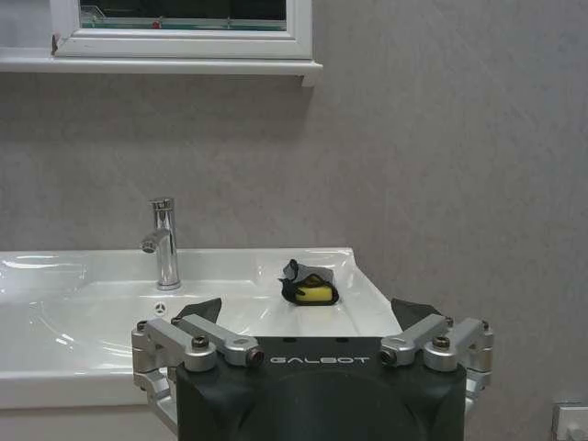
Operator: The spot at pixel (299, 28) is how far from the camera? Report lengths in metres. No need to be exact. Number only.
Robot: 0.68
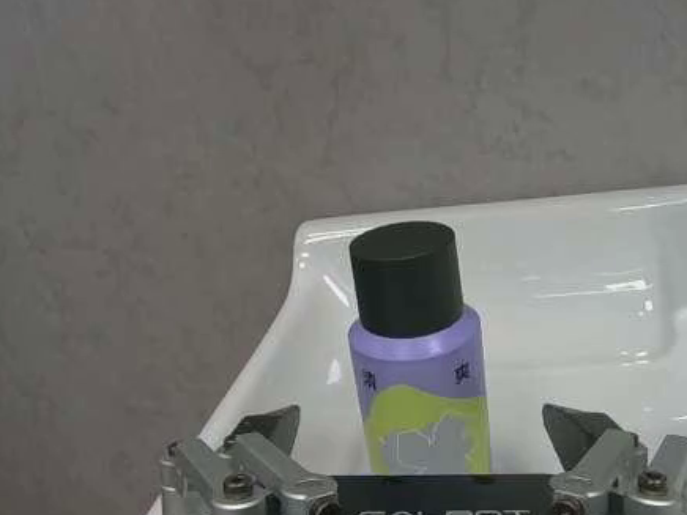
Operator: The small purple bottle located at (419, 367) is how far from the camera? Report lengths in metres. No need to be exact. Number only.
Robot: 0.18
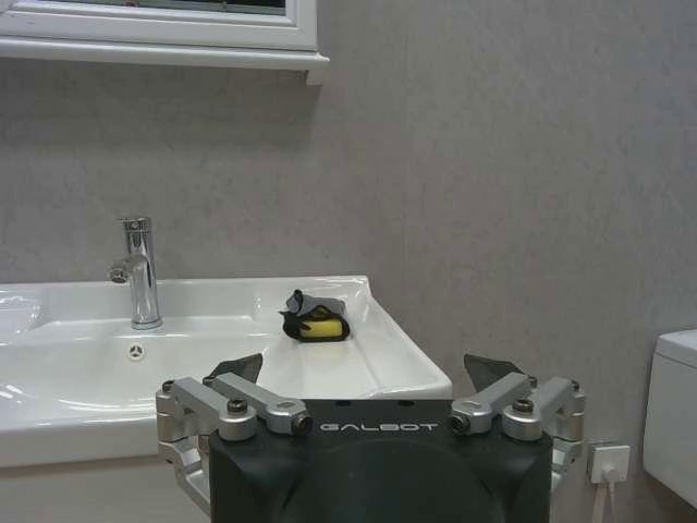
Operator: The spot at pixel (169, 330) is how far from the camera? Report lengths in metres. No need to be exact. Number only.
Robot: 0.73
